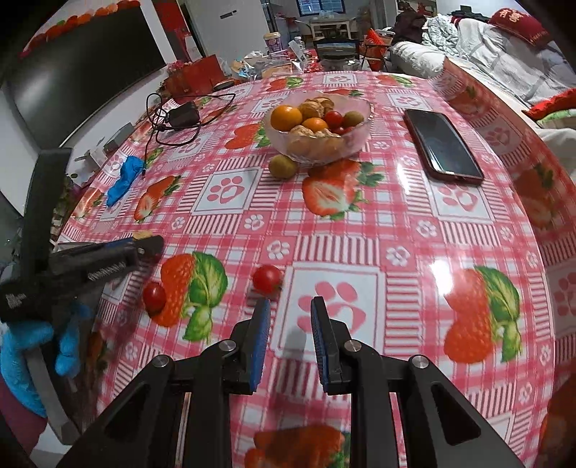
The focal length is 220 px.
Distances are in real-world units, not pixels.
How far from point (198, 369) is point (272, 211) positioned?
16.3cm

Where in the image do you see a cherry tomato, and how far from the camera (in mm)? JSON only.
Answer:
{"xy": [267, 278], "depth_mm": 152}

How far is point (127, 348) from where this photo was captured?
15.7 centimetres

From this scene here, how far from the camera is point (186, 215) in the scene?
0.768ft

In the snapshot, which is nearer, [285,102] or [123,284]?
[123,284]

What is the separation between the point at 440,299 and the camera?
5.20 inches

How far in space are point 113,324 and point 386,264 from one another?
0.909 feet

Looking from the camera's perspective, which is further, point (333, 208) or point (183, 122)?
point (183, 122)

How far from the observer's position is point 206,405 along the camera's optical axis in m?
0.05

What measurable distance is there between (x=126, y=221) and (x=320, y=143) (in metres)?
0.29

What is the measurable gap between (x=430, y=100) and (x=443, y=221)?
0.31 metres

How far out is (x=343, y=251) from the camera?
0.556ft

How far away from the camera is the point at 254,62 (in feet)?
2.24

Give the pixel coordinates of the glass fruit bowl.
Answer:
(319,126)

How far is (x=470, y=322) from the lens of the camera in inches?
4.56

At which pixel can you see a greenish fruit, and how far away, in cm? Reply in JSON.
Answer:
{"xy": [283, 166], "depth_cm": 21.4}

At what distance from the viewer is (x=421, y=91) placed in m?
0.31

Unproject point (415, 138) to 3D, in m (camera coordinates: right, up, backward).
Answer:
(0.158, 0.136, -0.224)

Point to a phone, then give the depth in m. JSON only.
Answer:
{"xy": [441, 146], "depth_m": 0.202}

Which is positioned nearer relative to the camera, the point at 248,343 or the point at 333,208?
the point at 248,343

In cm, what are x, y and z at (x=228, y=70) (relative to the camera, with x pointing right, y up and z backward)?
(-89.3, 252.1, -236.2)
